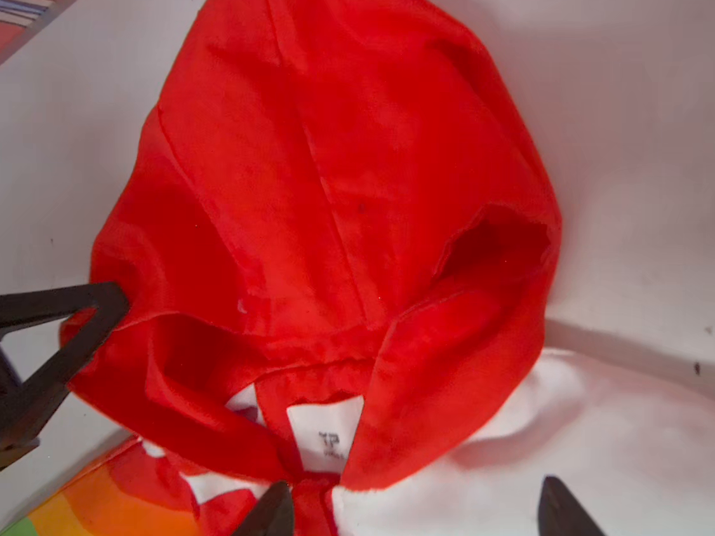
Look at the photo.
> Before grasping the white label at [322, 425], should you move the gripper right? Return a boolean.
false
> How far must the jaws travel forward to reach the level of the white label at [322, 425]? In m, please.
~0.086 m
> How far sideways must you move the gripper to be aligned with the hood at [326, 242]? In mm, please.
left: 46 mm
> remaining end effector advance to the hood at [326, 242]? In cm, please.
~11.8 cm
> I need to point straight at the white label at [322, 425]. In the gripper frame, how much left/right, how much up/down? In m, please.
left: 0.049 m, then down: 0.069 m
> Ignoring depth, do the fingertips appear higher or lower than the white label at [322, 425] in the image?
lower
